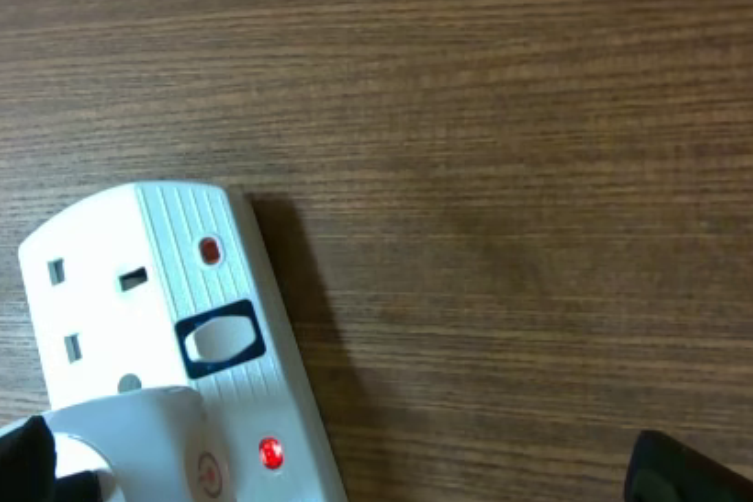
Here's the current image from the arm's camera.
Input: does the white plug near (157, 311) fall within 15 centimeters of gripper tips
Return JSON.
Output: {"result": true}
